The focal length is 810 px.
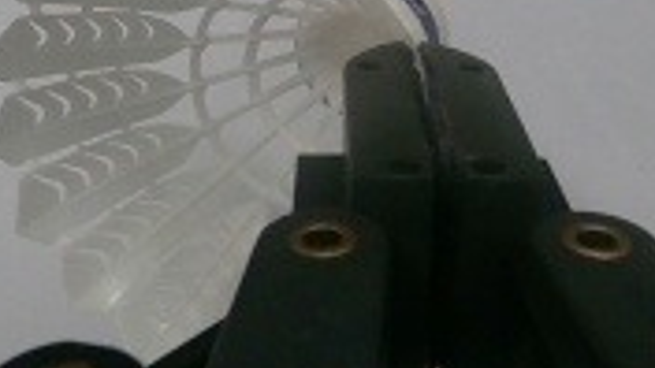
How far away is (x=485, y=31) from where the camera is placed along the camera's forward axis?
22.5 centimetres

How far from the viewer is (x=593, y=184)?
0.649 ft

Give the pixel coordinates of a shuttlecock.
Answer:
[176, 94]

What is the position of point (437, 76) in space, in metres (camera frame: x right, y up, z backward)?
(0.015, 0.014, -0.106)

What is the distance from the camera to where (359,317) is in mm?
64

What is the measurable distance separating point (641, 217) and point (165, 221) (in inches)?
4.46

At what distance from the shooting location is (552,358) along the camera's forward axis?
7.0 cm

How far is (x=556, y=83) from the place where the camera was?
8.44 inches

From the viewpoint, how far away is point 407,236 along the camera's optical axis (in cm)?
8.2

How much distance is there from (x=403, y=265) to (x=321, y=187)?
1.5cm

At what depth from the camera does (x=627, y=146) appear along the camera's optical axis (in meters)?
0.202

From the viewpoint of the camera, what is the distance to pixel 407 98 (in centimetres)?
9.8

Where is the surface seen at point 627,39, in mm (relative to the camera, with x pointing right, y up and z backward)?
(84, 40, -220)

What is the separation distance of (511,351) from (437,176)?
1.9 cm

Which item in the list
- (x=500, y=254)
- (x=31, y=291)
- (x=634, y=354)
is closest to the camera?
(x=634, y=354)

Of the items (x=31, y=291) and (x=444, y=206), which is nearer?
(x=444, y=206)
